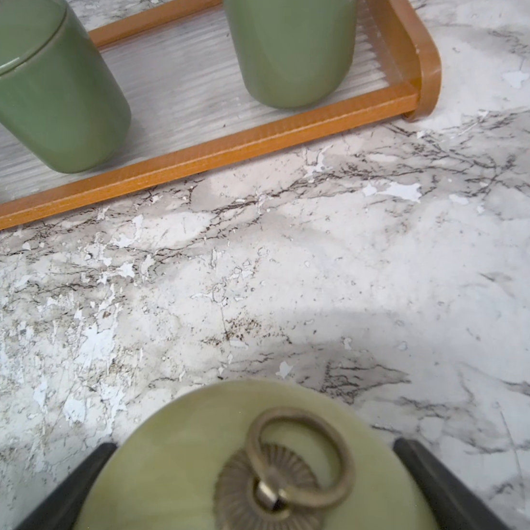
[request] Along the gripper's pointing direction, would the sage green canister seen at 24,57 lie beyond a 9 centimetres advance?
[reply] yes
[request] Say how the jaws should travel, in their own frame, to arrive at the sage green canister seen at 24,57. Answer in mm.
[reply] It's 117 millimetres left, 109 millimetres up and 131 millimetres forward.
